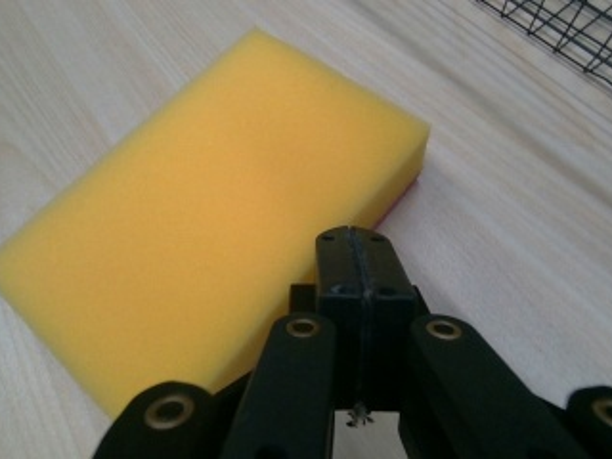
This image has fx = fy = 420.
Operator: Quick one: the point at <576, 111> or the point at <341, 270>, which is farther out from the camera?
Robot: point at <576, 111>
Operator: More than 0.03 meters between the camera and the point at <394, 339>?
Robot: Yes
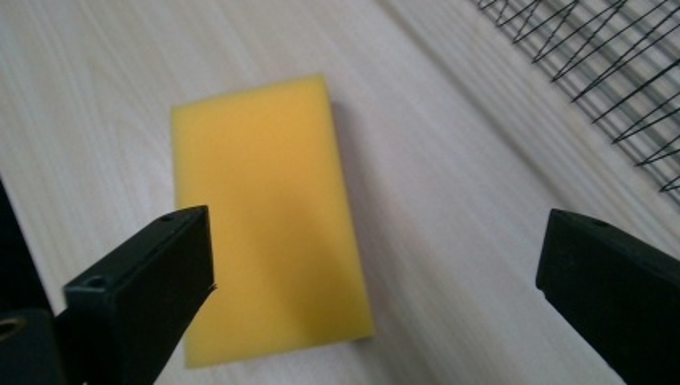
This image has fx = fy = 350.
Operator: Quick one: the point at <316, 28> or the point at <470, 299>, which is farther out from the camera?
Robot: point at <316, 28>
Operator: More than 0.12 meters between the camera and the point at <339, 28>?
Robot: Yes
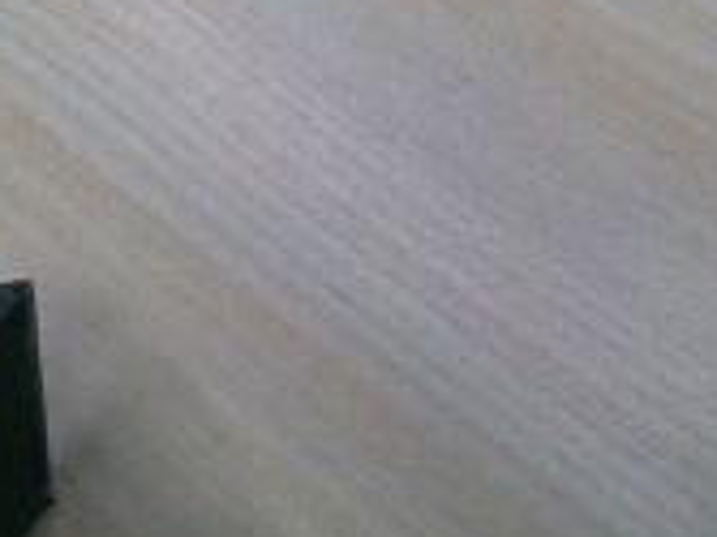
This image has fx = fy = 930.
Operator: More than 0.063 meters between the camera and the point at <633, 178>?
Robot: Yes
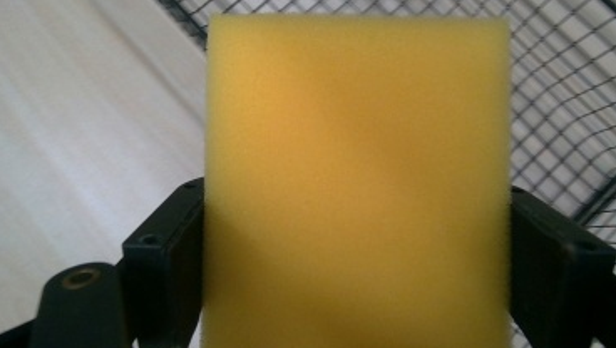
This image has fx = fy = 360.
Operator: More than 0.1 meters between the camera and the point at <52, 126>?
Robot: Yes
